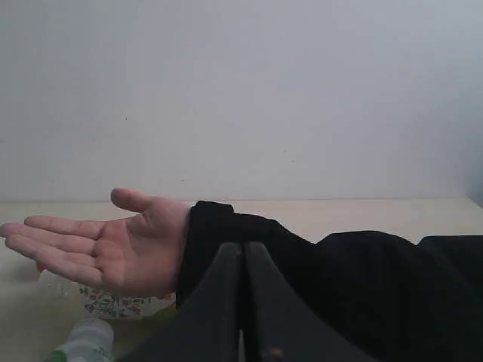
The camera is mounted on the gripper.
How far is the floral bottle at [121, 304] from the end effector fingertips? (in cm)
34.0 cm.
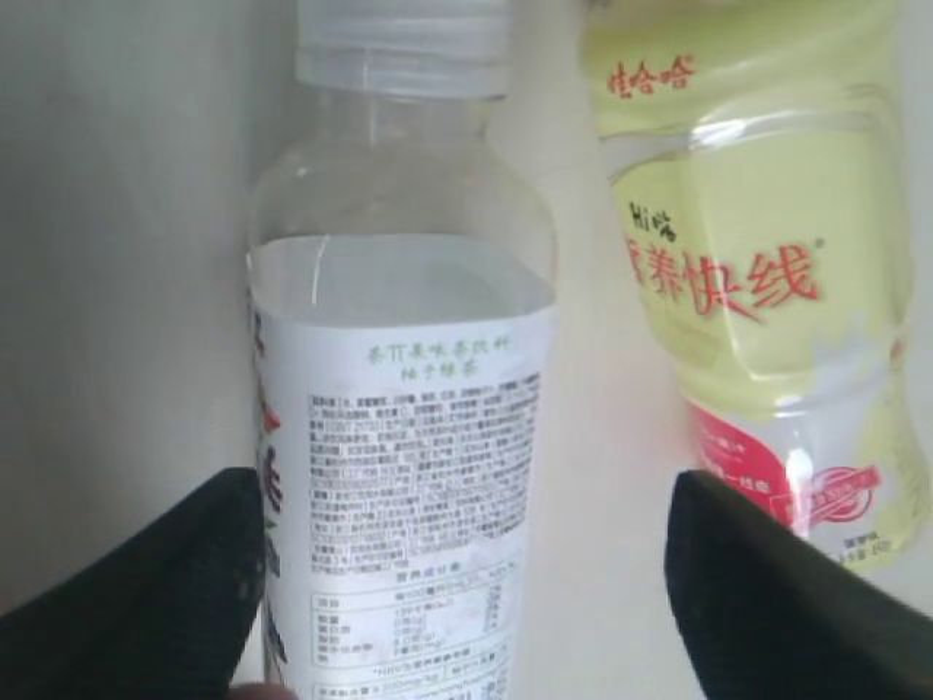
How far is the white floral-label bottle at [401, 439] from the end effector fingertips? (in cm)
2.1 cm.
